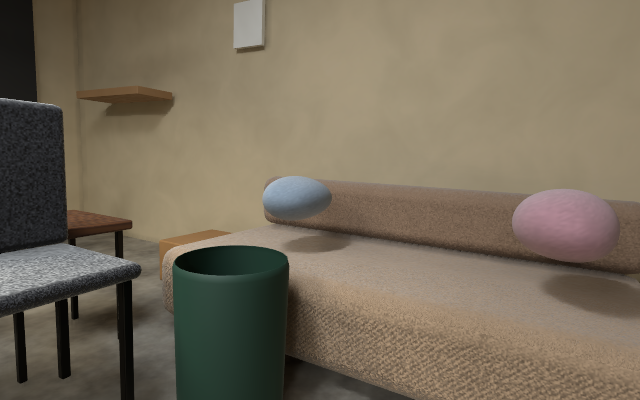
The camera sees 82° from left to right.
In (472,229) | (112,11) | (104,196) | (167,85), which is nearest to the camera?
(472,229)

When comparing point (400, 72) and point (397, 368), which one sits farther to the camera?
point (400, 72)

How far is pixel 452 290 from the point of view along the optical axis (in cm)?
124.7

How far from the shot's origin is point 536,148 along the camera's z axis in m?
1.820

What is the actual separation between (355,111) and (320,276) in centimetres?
125.1

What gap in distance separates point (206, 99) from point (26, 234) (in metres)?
1.898

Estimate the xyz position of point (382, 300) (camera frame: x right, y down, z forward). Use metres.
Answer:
(0.200, 0.322, 1.187)

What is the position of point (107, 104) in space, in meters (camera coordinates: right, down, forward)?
(-1.989, -0.894, 3.467)

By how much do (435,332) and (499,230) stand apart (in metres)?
0.781

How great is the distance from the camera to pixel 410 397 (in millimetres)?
1173

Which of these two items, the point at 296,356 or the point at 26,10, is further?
the point at 26,10

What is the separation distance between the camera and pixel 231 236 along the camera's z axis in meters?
1.936

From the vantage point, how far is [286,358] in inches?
58.66

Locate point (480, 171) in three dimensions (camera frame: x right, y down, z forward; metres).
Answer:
(0.846, -0.150, 1.951)

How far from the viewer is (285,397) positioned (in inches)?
49.19

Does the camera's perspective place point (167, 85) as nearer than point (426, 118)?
No

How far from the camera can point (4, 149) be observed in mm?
1107

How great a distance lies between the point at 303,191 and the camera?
5.041 ft

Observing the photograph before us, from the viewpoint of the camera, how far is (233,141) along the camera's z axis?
2758 mm

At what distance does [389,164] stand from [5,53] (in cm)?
331.1

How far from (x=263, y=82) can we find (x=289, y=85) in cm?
22.1

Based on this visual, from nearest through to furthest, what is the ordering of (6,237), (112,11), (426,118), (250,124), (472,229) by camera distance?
1. (6,237)
2. (472,229)
3. (426,118)
4. (250,124)
5. (112,11)

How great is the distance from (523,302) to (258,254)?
35.02 inches
